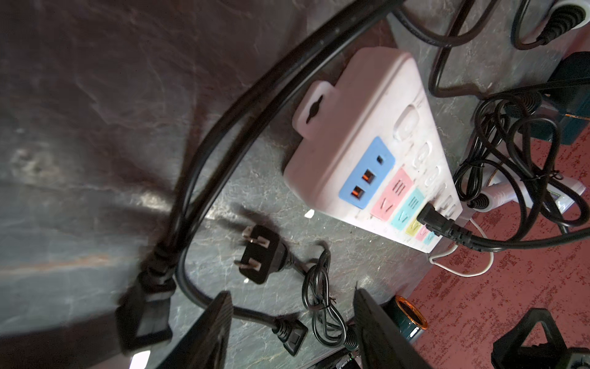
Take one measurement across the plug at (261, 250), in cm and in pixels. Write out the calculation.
True size ≈ 2.8 cm
Edges: (238, 267), (280, 238)
Size in pixels = √((280 - 238)² + (267 - 238)²) = 51 px
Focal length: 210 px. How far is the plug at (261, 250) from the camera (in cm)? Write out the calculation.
Distance = focal length × true size / size in pixels = 210 × 2.8 / 51 = 11.5 cm
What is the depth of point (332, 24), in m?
0.09
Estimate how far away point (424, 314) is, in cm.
61.3
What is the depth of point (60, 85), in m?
0.06
